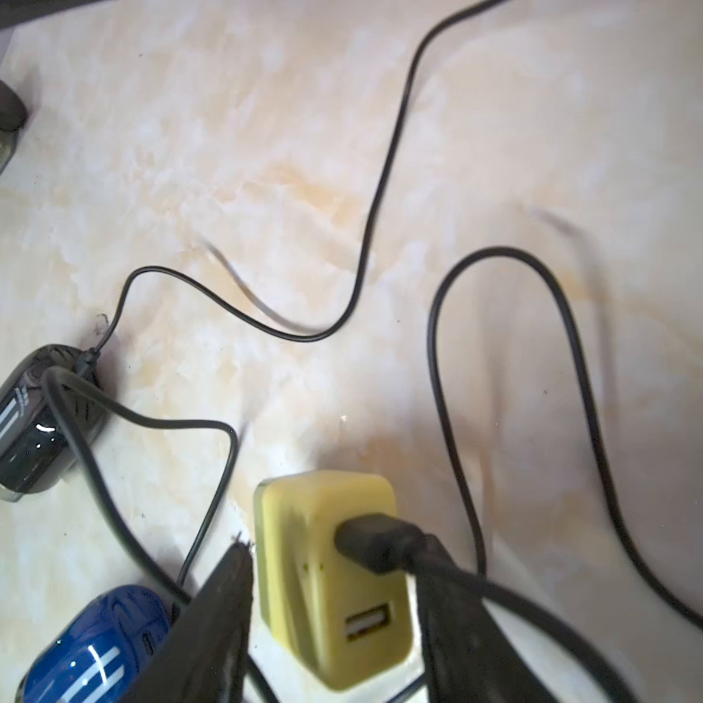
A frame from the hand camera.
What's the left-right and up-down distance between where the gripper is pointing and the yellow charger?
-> Left 0.000 m, down 0.004 m
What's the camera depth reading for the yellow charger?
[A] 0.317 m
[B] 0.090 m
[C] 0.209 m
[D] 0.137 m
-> B
